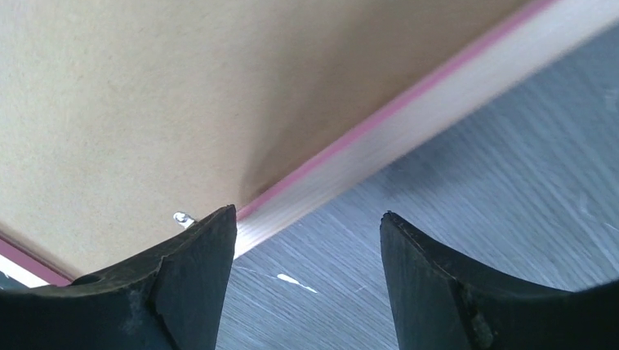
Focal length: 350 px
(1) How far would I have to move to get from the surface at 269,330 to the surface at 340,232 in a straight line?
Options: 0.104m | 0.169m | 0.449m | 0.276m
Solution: 0.104m
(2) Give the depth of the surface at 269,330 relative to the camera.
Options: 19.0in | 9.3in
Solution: 9.3in
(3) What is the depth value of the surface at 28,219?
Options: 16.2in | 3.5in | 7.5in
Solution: 7.5in
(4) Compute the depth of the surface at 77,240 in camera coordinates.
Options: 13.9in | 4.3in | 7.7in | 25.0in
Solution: 7.7in
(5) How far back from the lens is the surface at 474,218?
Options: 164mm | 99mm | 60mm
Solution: 164mm
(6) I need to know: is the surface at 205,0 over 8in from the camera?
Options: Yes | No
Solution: No
